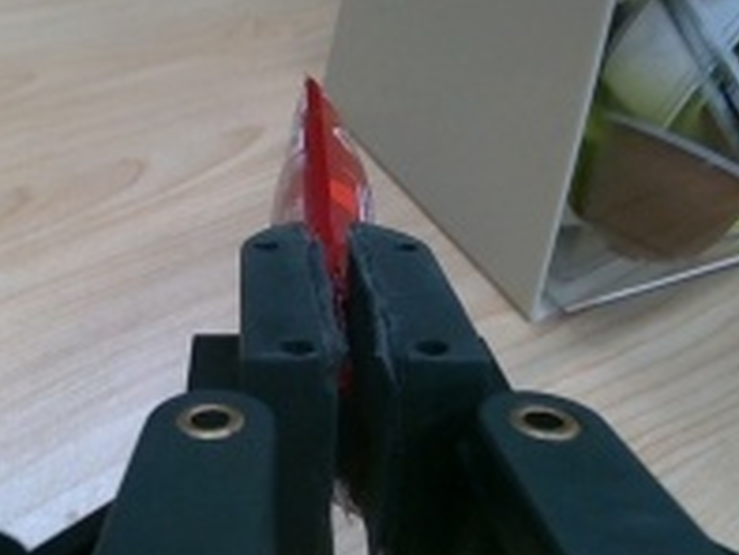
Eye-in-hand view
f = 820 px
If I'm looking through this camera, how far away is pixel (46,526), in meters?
0.197 m
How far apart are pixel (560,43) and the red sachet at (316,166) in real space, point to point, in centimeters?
11.4 cm
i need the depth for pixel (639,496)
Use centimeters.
6.6 cm
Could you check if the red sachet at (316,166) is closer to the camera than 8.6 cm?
No
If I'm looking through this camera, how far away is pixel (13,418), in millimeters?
212 mm
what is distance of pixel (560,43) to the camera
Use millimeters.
227 mm
